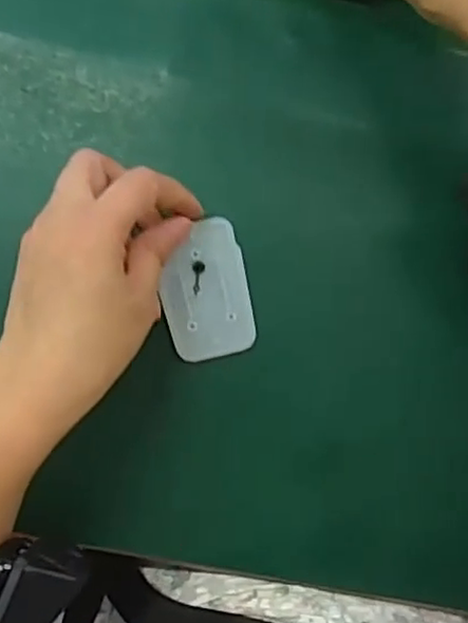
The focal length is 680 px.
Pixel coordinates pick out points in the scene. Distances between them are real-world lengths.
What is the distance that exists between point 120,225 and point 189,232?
5.8 centimetres

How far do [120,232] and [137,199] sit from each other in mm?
19

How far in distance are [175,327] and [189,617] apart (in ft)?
0.496

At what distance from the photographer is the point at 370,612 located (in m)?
0.348

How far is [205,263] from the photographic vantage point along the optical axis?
356 millimetres

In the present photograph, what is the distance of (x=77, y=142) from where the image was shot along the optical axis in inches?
14.22

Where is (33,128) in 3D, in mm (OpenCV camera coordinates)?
(-101, -92, 360)

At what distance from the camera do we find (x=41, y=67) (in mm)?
360

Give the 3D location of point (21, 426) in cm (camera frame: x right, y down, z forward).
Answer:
(-8.7, 4.8, 28.3)

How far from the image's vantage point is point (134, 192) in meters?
0.306

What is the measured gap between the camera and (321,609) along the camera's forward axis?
0.345 meters

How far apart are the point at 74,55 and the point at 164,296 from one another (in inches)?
5.12

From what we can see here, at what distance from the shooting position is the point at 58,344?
0.927ft

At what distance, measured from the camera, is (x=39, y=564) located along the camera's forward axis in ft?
0.977

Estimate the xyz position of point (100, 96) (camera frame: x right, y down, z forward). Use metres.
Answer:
(-0.067, -0.108, 0.360)

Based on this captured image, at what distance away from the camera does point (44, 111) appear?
14.16 inches
